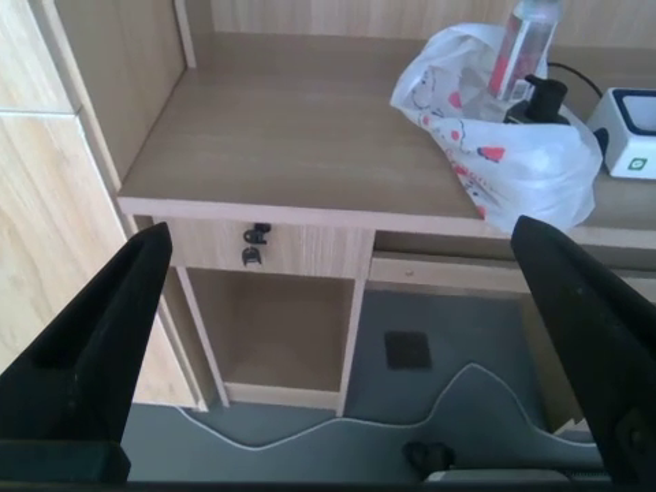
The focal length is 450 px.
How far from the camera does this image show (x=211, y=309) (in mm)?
799

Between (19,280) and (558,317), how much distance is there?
0.74 m

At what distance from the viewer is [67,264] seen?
606 mm

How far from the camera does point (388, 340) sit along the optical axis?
1150 millimetres

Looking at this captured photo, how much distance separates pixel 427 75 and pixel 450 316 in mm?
756

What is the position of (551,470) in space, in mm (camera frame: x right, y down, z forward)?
(484, 490, 990)

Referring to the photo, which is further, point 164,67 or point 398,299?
point 398,299

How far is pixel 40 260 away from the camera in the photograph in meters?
0.60

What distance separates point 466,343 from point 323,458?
1.522 ft

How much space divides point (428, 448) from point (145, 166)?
32.41 inches

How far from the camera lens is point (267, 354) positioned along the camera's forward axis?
39.09 inches

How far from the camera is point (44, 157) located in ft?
1.56

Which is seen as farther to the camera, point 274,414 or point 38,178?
point 274,414

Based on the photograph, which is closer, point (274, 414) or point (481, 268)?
point (481, 268)

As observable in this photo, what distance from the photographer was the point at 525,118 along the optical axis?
1.658ft

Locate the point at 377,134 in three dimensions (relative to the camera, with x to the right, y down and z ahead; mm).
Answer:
(69, -154, 633)

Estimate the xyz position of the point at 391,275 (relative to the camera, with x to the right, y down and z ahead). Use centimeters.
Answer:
(8.8, 4.3, 63.4)

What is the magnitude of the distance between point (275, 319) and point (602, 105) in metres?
0.74

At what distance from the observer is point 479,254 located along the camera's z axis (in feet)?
2.06

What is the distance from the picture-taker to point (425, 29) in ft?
2.67

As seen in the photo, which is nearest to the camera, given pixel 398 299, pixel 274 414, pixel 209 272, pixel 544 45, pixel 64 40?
pixel 64 40

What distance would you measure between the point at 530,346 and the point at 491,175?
0.80 m

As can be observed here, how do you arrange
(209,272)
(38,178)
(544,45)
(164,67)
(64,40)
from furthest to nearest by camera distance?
(209,272) → (164,67) → (544,45) → (38,178) → (64,40)
